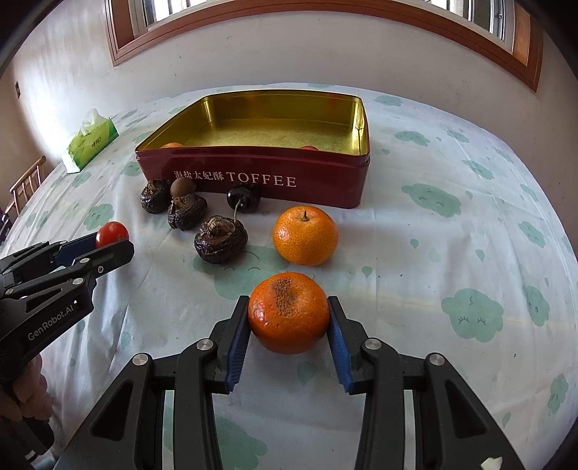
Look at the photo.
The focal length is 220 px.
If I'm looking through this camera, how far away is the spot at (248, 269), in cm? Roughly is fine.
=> 15 cm
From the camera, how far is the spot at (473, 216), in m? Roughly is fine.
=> 0.18 m
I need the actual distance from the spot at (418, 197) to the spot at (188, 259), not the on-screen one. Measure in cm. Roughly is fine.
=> 22 cm
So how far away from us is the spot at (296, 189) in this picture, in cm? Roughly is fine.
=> 18 cm
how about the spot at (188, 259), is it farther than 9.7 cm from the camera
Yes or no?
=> yes
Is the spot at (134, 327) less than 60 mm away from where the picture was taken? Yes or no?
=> no
